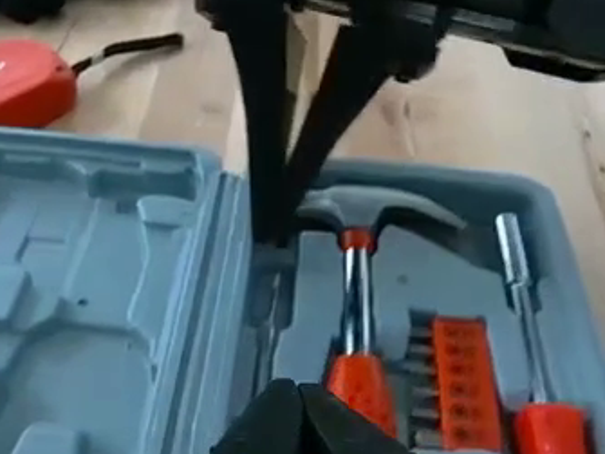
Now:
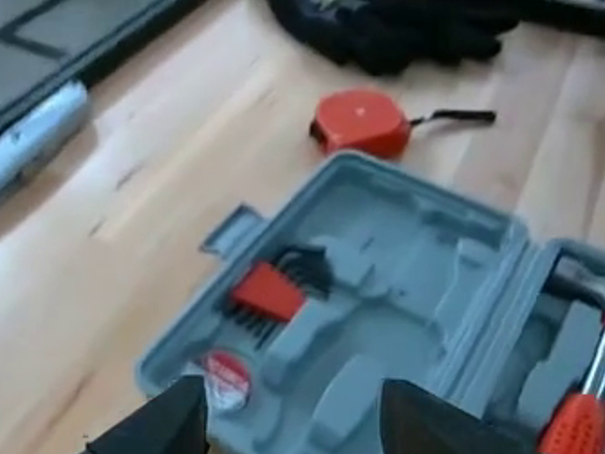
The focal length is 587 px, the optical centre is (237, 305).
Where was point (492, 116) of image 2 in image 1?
[178, 39]
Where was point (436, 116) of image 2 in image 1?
[109, 53]
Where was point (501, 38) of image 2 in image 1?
out of view
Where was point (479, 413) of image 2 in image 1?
[213, 444]
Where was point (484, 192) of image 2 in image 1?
[183, 129]
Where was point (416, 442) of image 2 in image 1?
on the gripper
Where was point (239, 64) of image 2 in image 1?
out of view
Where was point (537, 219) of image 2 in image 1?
hidden
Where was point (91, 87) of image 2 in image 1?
out of view
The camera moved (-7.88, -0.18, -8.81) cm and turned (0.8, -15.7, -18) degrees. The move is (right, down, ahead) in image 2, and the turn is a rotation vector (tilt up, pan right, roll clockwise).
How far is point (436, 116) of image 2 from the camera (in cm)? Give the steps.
Match in image 1: (109, 53)
Lens distortion: small
Corrected for the turn = (109, 53) rotated by (-0.8, 15.7, 18) degrees = (351, 62)
Disparity in x = 351 - 436 = -85 px
Pixels from centre = 351 - 237 = 114 px
Depth = (focal length × move right - pixels from centre × move ahead) / disparity = (587 × (-7.88) - 114 × (-8.81)) / (-85) = (-4625.56 - (-1004.34)) / (-85) = -3621.22 / (-85) = 42.6 cm
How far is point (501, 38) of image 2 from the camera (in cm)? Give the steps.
Match in image 1: out of view, so can't triangulate
Depth by eye ≈ 50.2 cm
